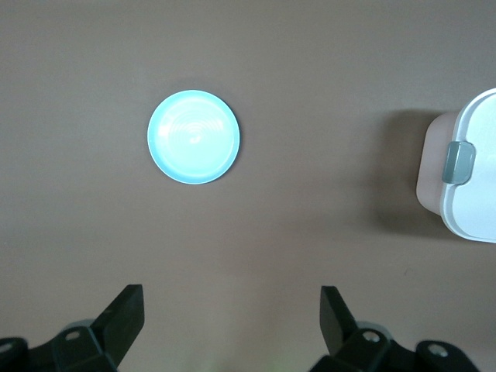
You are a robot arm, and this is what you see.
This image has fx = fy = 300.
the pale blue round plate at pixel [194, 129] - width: 7.4 inches
